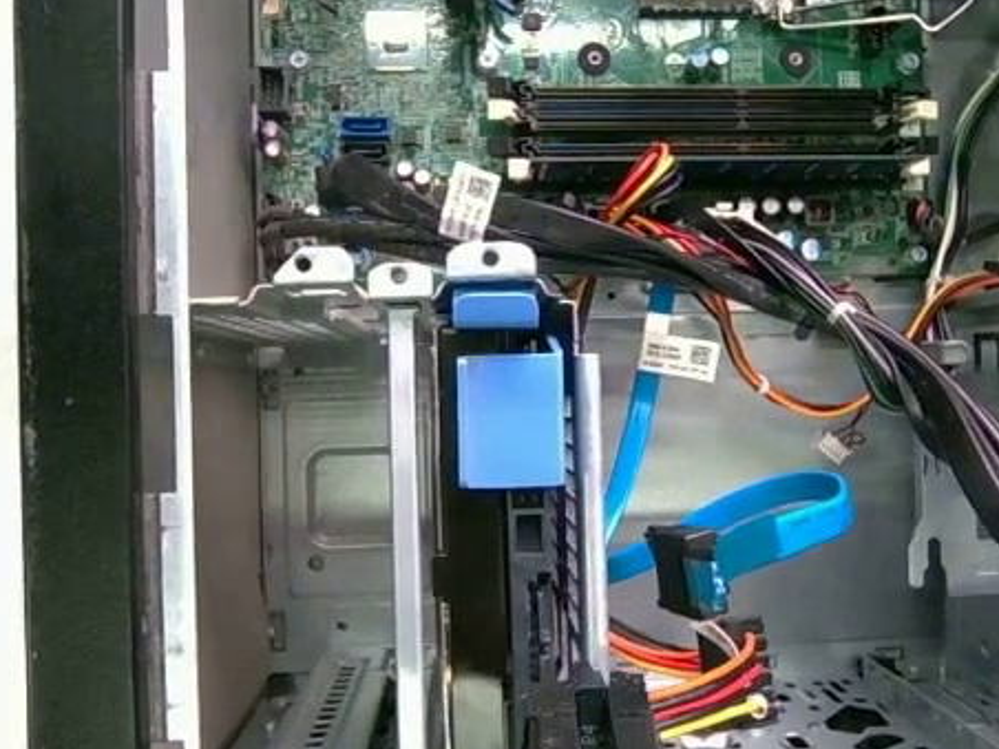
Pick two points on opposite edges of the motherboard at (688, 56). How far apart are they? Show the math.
Real span ≈ 24.3 cm
Endpoints: (257, 56), (922, 56)
Span in pixels = 922 − 257 = 665 px
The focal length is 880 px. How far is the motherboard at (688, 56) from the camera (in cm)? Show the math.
Depth = focal length × real span ÷ span in pixels = 880 × 24.3 ÷ 665 = 32.2 cm
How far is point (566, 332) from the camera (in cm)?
18.6
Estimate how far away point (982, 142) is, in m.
0.332
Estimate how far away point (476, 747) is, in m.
0.175
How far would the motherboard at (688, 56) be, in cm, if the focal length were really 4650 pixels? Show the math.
Depth = focal length × real span ÷ span in pixels = 4650 × 24.3 ÷ 665 = 169.9 cm
